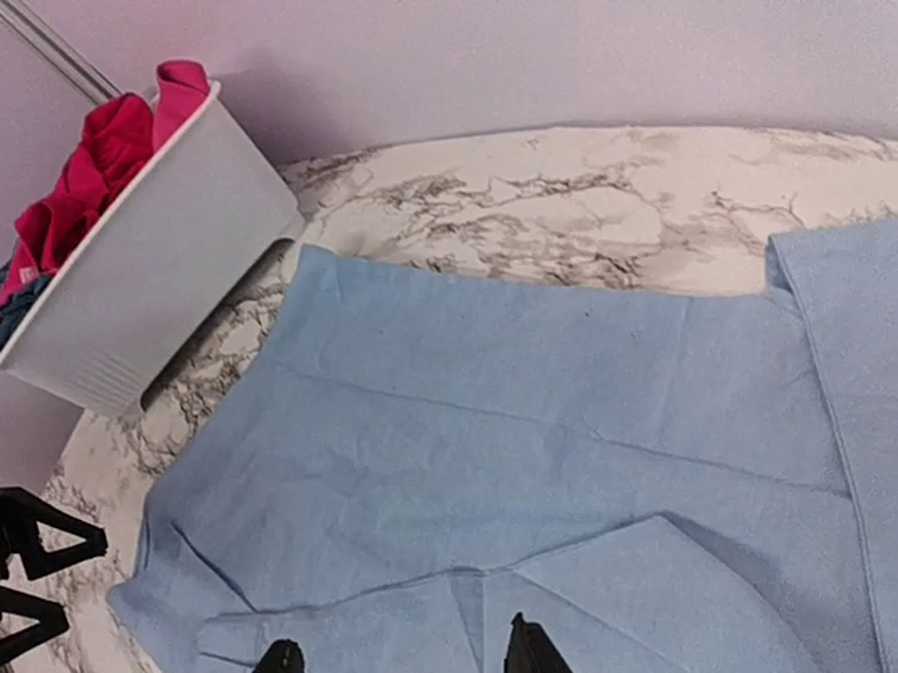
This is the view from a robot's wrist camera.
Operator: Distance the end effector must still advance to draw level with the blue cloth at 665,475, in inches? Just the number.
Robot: 5.4
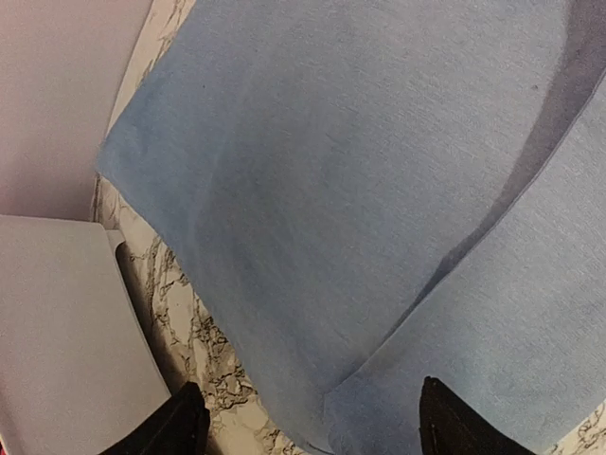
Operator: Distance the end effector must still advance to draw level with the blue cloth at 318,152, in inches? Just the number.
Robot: 3.9
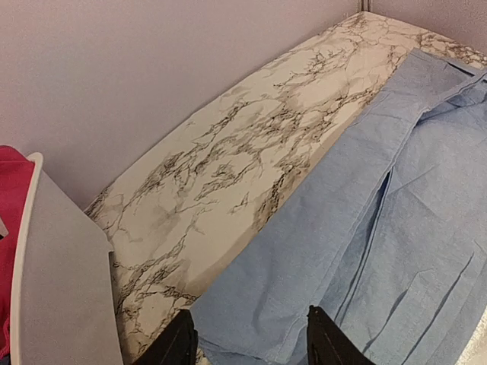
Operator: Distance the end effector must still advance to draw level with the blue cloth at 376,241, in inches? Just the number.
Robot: 5.3
